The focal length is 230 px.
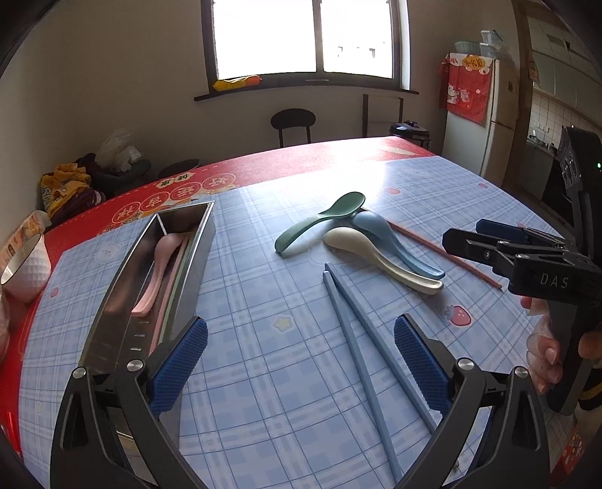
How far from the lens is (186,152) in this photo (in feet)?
3.508

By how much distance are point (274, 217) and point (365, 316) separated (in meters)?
0.189

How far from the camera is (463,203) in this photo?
1.084 feet

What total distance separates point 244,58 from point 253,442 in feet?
5.070

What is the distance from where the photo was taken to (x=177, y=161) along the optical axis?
1.074 meters

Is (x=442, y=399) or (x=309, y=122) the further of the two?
(x=309, y=122)

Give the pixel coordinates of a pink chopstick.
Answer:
(444, 252)

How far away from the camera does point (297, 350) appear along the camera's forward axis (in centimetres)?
17.0

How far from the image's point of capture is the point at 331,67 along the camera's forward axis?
1173 millimetres

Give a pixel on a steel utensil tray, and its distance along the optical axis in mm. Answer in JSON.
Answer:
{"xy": [124, 301], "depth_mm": 187}

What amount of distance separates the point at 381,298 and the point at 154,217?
0.295 m

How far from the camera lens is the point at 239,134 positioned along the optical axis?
1131 millimetres

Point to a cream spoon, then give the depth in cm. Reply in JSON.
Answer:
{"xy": [380, 260], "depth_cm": 22.8}

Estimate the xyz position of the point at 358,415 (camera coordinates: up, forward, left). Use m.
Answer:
(-0.113, 0.126, -0.041)

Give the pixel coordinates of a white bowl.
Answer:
(26, 267)

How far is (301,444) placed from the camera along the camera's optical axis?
0.369 ft

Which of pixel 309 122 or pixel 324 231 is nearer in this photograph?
pixel 324 231

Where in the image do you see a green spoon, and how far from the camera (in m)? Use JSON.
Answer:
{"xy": [308, 223], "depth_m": 0.265}

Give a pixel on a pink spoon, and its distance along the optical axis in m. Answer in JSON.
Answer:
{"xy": [158, 275], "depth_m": 0.230}

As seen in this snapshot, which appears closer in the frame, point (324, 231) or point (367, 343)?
point (367, 343)

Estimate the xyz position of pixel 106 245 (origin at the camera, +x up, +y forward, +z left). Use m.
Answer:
(0.008, 0.298, 0.333)

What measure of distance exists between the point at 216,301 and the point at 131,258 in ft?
0.379

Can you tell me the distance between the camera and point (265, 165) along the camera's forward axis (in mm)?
486
